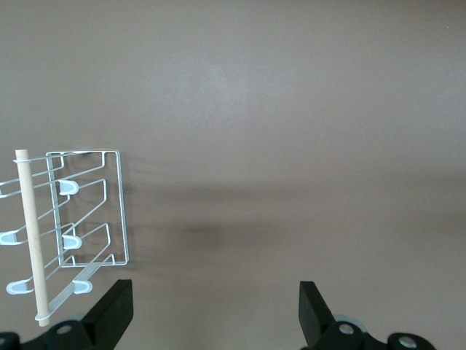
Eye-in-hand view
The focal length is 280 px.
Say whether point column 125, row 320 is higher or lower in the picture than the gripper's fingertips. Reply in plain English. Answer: In the picture, point column 125, row 320 appears lower than the gripper's fingertips.
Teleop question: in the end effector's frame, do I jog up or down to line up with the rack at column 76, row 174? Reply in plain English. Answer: Go up.
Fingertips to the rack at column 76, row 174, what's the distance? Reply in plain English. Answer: It's 0.429 m.
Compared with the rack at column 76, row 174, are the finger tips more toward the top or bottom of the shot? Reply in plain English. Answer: The finger tips are closer to the bottom edge than the rack at column 76, row 174.
